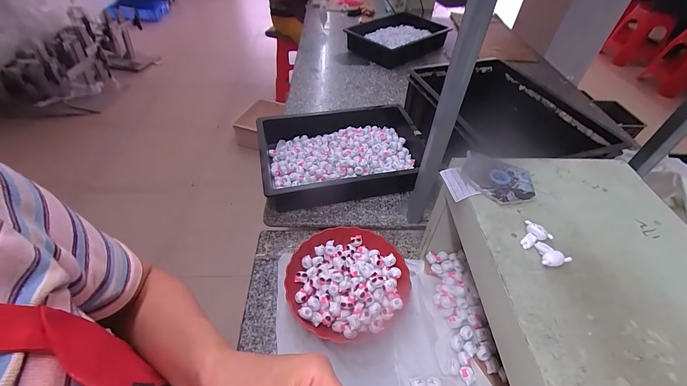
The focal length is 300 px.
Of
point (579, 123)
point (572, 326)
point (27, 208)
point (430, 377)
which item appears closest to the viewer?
point (27, 208)

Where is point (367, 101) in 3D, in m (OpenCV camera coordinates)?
(0.093, -0.359, 1.198)

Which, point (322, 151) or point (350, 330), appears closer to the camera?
point (350, 330)

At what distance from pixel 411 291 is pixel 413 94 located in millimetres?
648

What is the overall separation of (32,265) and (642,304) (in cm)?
53.7

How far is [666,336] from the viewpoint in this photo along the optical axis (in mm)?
311

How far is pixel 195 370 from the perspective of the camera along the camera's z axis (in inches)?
8.56

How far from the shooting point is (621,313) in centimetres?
32.5

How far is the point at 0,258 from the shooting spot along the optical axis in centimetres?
15.7

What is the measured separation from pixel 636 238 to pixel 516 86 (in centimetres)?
74.8

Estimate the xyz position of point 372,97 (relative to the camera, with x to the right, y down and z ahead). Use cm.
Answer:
(11.6, -38.0, 120.8)

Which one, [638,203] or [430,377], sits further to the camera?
[430,377]

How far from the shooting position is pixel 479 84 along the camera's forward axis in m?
1.098

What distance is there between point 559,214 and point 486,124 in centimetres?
73.8

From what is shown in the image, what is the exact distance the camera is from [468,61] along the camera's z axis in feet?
1.555

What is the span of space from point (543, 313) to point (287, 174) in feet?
2.102

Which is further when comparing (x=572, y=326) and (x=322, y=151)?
(x=322, y=151)

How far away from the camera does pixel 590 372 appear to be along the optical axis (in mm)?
286

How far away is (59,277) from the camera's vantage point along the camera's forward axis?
0.187 meters

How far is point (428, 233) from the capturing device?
63.5 centimetres

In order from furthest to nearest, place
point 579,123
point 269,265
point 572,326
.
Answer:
point 579,123
point 269,265
point 572,326

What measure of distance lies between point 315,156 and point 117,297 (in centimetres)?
62.7

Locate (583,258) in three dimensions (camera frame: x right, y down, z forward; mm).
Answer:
(293, 80, 372)
